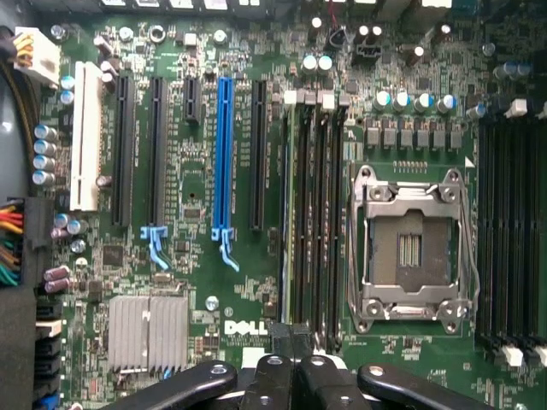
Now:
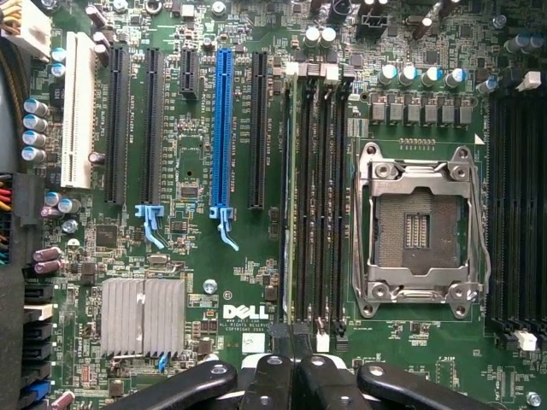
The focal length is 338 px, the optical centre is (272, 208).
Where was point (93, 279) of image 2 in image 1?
[100, 297]
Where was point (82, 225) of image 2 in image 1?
[89, 245]
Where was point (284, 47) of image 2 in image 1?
[282, 74]
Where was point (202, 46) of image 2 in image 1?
[204, 74]
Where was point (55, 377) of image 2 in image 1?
[63, 390]
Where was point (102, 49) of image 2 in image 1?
[109, 77]
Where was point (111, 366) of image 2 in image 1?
[118, 380]
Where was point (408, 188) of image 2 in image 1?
[401, 210]
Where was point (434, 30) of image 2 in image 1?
[426, 57]
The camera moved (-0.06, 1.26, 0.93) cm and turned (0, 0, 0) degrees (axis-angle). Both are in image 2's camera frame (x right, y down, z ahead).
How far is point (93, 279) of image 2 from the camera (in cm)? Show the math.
In image 1: (100, 297)
Lens distortion: small
Corrected for the turn = (100, 297) rotated by (0, 0, 0) degrees = (100, 297)
Shift in y = 297 - 279 = 18 px
Pixels from centre = 297 - 208 = 89 px
Depth = (focal length * move down - pixels from centre * move ahead) / shift = (338 * 1.26 - 89 * 0.93) / 18 = (425.88 - 82.77) / 18 = 343.11 / 18 = 19.1 cm
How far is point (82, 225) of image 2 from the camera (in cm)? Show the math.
In image 1: (89, 245)
Lens distortion: small
Corrected for the turn = (89, 245) rotated by (0, 0, 0) degrees = (89, 245)
Shift in y = 245 - 225 = 20 px
Pixels from centre = 245 - 208 = 37 px
Depth = (focal length * move down - pixels from centre * move ahead) / shift = (338 * 1.26 - 37 * 0.93) / 20 = (425.88 - 34.41) / 20 = 391.47 / 20 = 19.6 cm
